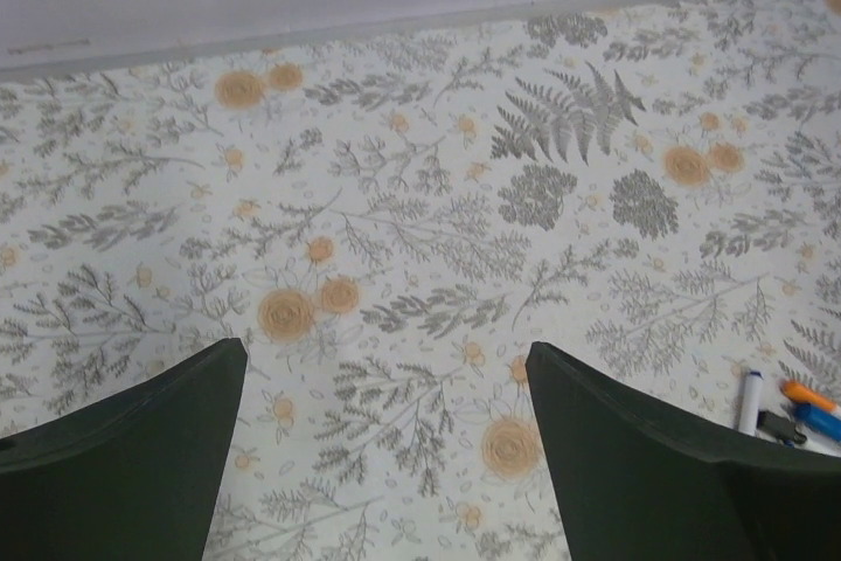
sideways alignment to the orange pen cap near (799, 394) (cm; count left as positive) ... -30
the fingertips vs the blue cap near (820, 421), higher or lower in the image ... higher
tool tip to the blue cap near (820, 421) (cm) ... 37
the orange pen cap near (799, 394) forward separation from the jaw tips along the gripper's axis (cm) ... 9
